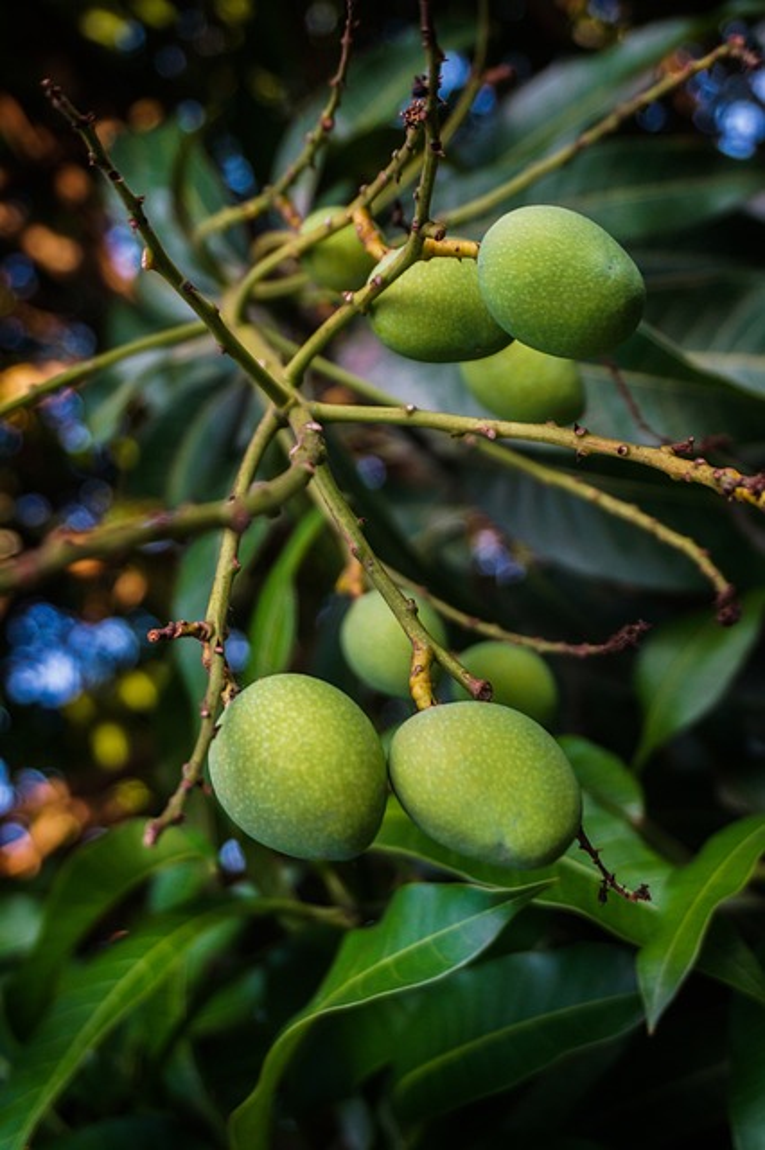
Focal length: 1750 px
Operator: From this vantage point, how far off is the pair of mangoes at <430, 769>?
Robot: About 63.2 cm.
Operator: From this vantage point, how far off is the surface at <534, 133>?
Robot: About 118.5 cm.
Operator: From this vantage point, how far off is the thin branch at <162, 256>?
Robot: About 64.0 cm.
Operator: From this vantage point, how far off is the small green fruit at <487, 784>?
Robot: About 62.8 cm.
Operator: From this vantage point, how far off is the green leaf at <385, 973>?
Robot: About 74.6 cm.
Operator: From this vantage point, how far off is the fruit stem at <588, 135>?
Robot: About 87.9 cm.
